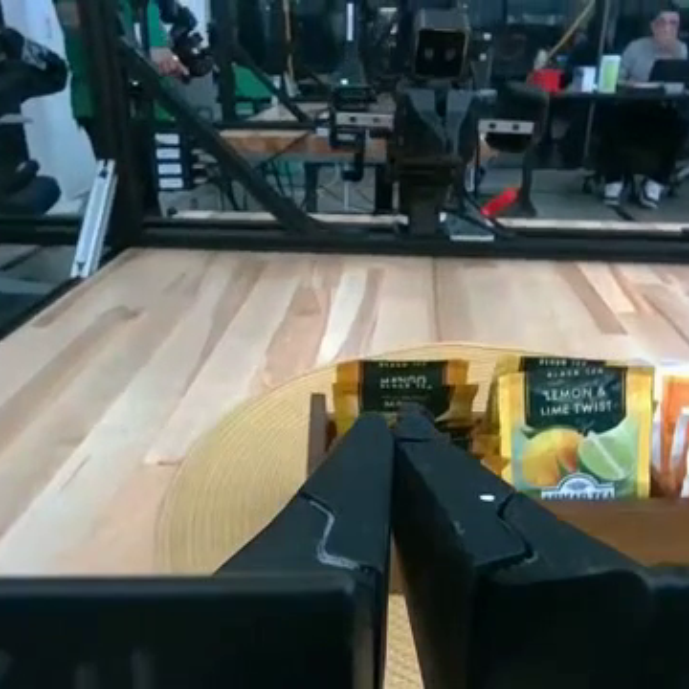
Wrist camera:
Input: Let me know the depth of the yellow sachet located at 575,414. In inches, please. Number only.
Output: 10.4
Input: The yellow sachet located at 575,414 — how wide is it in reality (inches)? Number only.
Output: 2.6
